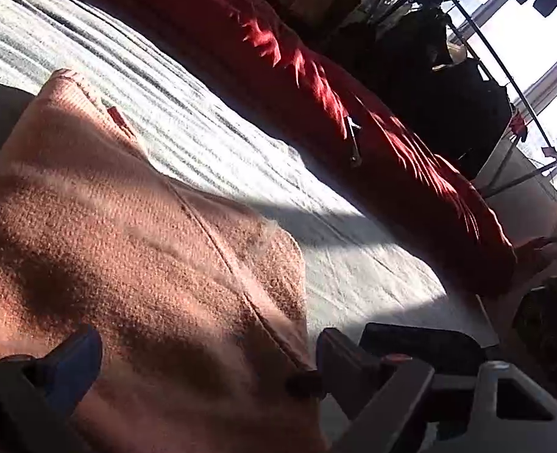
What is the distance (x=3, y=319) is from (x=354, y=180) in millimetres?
856

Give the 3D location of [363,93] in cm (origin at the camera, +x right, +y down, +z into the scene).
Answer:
(23.9, -36.0, 118.6)

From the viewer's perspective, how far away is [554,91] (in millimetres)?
2475

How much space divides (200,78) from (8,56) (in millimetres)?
377

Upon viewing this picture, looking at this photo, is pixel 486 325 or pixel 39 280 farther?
pixel 486 325

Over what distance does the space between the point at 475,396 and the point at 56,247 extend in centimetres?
17.8

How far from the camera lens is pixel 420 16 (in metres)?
1.632

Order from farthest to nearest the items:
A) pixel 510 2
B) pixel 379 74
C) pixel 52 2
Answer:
pixel 510 2 → pixel 379 74 → pixel 52 2

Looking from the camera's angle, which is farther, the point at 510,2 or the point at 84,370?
the point at 510,2

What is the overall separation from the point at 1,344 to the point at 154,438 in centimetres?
7.5

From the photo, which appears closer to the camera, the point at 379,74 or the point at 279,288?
the point at 279,288

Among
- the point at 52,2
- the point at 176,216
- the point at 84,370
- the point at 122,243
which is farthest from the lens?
the point at 52,2

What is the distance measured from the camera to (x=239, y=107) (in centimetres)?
73.6

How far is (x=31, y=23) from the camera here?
0.410m

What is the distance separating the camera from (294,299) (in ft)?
1.129

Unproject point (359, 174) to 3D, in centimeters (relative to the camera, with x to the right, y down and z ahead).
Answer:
(17.4, -11.0, 95.3)

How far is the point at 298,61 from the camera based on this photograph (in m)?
0.887

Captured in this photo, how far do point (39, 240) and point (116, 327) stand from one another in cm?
5.4

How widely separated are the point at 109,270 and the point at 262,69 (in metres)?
0.669

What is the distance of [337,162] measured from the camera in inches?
36.29

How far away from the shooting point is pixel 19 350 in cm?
15.0

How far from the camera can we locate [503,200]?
256.5cm

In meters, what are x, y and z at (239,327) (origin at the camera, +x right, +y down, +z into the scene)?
(-0.022, 0.060, 0.263)
